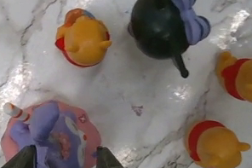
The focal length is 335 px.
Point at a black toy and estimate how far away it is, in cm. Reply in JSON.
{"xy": [158, 25], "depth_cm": 16.6}
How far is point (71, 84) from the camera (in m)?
0.224
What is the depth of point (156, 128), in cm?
22.7
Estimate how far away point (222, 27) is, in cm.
21.5
